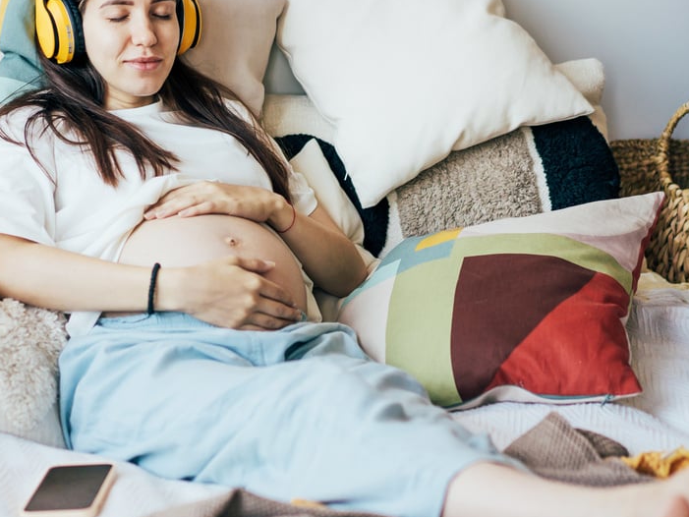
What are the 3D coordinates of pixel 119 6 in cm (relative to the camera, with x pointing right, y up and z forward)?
(-36, 40, 151)

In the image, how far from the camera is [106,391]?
1262 millimetres

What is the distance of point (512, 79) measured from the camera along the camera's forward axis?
184cm

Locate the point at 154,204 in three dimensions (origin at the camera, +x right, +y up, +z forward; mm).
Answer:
(-294, 83, 1466)

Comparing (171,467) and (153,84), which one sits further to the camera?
(153,84)

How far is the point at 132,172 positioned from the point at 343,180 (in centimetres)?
49

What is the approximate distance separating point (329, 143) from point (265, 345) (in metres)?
0.68

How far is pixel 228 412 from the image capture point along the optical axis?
114cm

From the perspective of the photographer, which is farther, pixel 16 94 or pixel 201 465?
pixel 16 94

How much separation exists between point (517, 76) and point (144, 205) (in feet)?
2.61

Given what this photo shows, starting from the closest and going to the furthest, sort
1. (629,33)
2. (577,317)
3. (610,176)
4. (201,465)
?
1. (201,465)
2. (577,317)
3. (610,176)
4. (629,33)

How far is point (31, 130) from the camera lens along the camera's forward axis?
1467 mm

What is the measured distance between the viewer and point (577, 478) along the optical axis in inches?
41.7

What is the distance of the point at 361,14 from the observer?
186 centimetres

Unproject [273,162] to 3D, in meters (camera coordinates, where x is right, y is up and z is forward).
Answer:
(-0.12, 0.17, 1.66)

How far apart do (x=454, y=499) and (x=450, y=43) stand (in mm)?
1089

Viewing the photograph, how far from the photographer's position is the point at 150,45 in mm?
1508

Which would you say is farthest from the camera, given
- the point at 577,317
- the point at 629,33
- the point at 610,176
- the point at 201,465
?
the point at 629,33

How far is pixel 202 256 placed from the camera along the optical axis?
139 cm

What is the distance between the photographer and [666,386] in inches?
56.0

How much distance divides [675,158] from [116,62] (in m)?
1.33

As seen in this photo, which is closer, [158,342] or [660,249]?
[158,342]

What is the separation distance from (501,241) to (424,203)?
1.11ft
